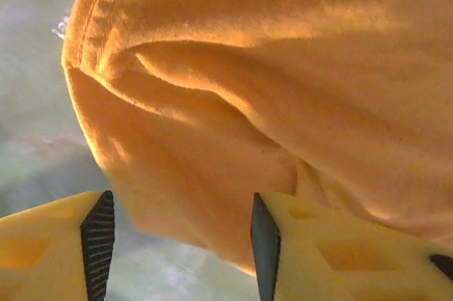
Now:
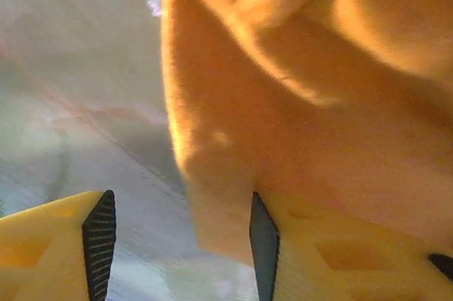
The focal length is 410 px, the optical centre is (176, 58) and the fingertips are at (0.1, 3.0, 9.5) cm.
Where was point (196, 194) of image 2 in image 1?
[120, 186]
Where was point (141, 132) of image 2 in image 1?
[77, 151]
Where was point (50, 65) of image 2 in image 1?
[20, 120]
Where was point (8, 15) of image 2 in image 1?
out of view
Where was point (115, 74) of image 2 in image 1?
[54, 118]
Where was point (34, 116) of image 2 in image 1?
[15, 154]
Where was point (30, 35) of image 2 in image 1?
[7, 105]
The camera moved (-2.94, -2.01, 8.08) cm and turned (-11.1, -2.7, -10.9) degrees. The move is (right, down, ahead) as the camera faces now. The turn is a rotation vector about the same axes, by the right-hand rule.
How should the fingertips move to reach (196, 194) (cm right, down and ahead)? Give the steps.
Same point in image 1: (120, 186)
Lens distortion: small
Corrected for the turn = (120, 186) rotated by (11.1, 2.7, 10.9) degrees = (126, 92)
Shift in y = 92 − 194 = -102 px
Pixels from centre = 92 − 58 = 34 px
Depth = (focal length × move down − pixels from centre × move ahead) / shift = (410 × (-2.01) − 34 × 8.08) / (-102) = (-824.1 − 274.72) / (-102) = -1098.82 / (-102) = 10.8 cm
Right of the camera = (x − centre x) × depth / focal length = (196 − 176) × 10.8 / 410 = 0.5 cm
Down from the camera = (y − centre y) × depth / focal length = (194 − 58) × 10.8 / 410 = 3.6 cm
From the fingertips = (right, down, depth) − fingertips = (0.5, 3.6, 10.8) − (0.1, 3.0, 9.5) = (0.4, 0.6, 1.3) cm
Between the fingers? maybe
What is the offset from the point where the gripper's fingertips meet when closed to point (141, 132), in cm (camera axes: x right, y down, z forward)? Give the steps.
Same point in image 1: (77, 151)
Lens distortion: small
Corrected for the turn = (77, 151) rotated by (11.1, 2.7, 10.9) degrees = (91, 52)
Shift in y = 52 − 132 = -80 px
Pixels from centre = 52 − 58 = -6 px
Depth = (focal length × move down − pixels from centre × move ahead) / shift = (410 × (-2.01) − (-6) × 8.08) / (-80) = (-824.1 − (-48.48)) / (-80) = -775.62 / (-80) = 9.7 cm
Right of the camera = (x − centre x) × depth / focal length = (141 − 176) × 9.7 / 410 = -0.8 cm
Down from the camera = (y − centre y) × depth / focal length = (132 − 58) × 9.7 / 410 = 1.8 cm
From the fingertips = (right, down, depth) − fingertips = (-0.8, 1.8, 9.7) − (0.1, 3.0, 9.5) = (-0.9, -1.2, 0.2) cm
Between the fingers? maybe
